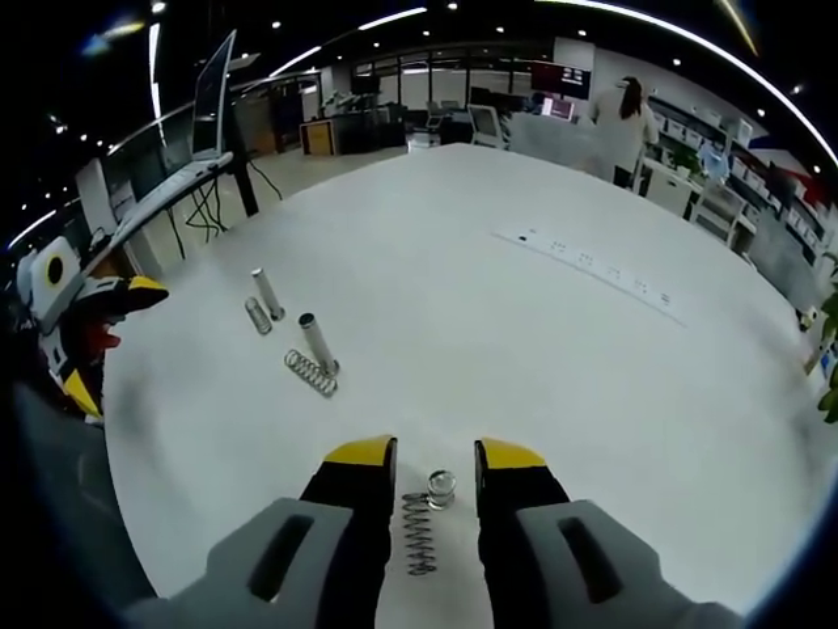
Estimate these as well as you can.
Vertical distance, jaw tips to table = 4.6cm
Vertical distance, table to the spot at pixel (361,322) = 0.0cm
